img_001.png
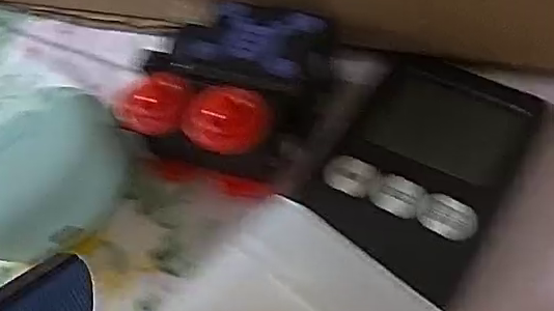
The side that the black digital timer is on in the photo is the right.
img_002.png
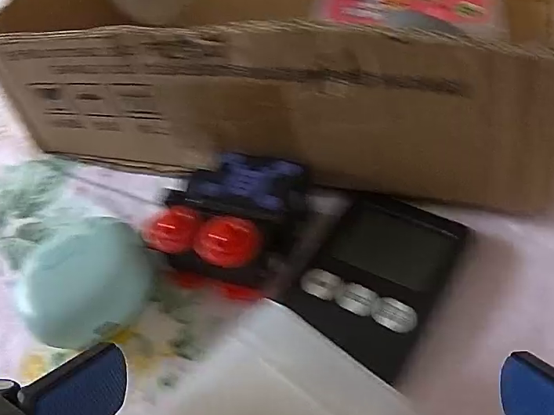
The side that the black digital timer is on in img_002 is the right.
